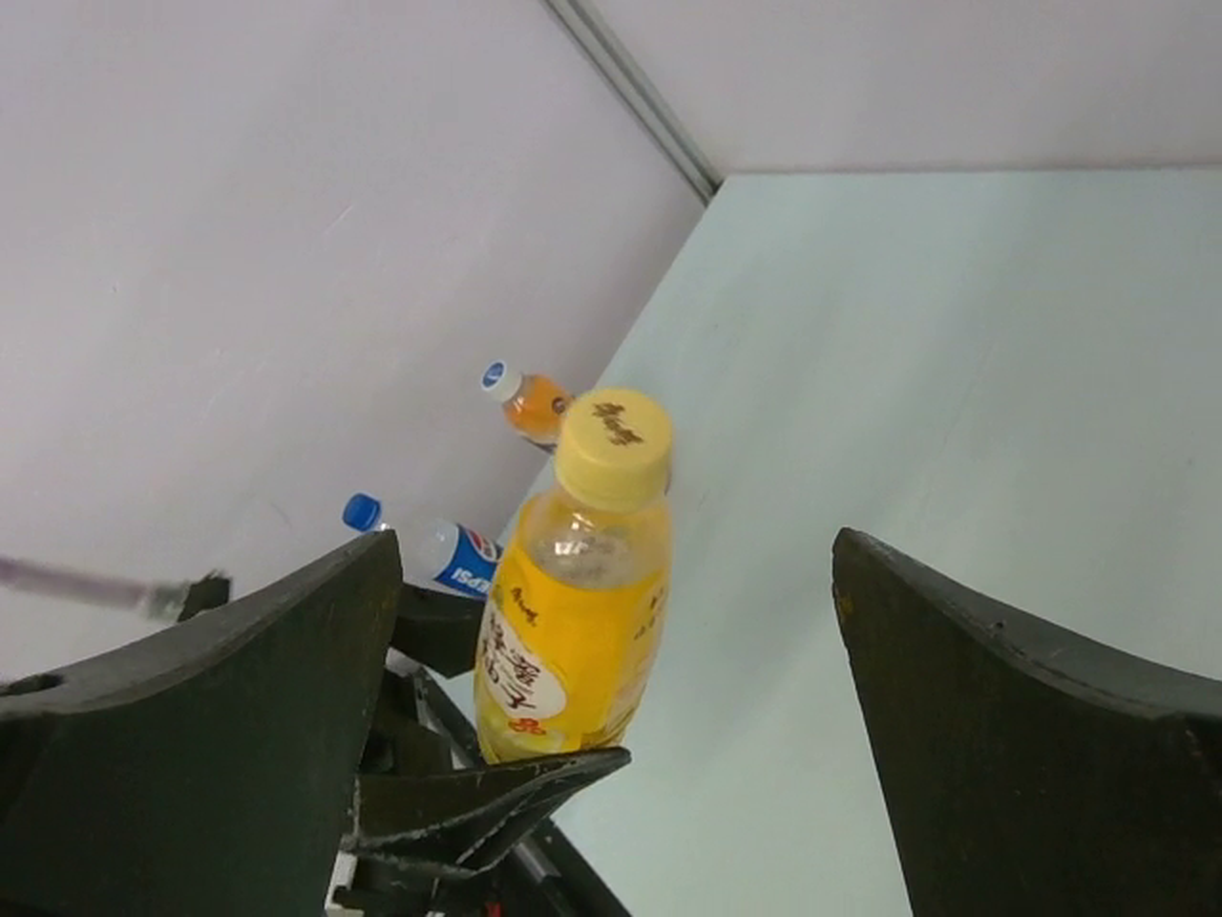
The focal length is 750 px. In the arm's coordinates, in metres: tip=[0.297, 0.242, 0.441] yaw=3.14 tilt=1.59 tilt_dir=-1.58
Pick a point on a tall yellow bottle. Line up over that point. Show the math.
Tall yellow bottle: at (575, 612)
Spot straight below the gripper: (1084, 889)
Error right in the image ≈ -0.061 m
Error up in the image ≈ 0.032 m
Image right, in the arm's axes = (cos(yaw), sin(yaw)) = (cos(3.14), sin(3.14)) = (-1.000, 0.002)
Image up, in the arm's axes = (-sin(yaw), cos(yaw)) = (-0.002, -1.000)
Move = error right · image right + error up · image up = -0.061 · (-1.000, 0.002) + 0.032 · (-0.002, -1.000) = (0.061, -0.032) m
Goal = tip + move = (0.297, 0.242) + (0.061, -0.032) = (0.358, 0.210) m
Length of the move = √(0.061² + (-0.032)²) = 0.069 m
Lined up to begin with (within 0.02 m)? 0.069 ≥ 0.02, so no
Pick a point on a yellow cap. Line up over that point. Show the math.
Yellow cap: at (613, 453)
Spot straight below the gripper: (1084, 889)
Error right in the image ≈ -0.017 m
Error up in the image ≈ 0.048 m
Image right, in the arm's axes = (cos(yaw), sin(yaw)) = (cos(3.14), sin(3.14)) = (-1.000, 0.002)
Image up, in the arm's axes = (-sin(yaw), cos(yaw)) = (-0.002, -1.000)
Move = error right · image right + error up · image up = -0.017 · (-1.000, 0.002) + 0.048 · (-0.002, -1.000) = (0.017, -0.048) m
Goal = tip + move = (0.297, 0.242) + (0.017, -0.048) = (0.314, 0.194) m
Length of the move = √(0.017² + (-0.048)²) = 0.051 m
Lined up to begin with (within 0.02 m)? 0.051 ≥ 0.02, so no
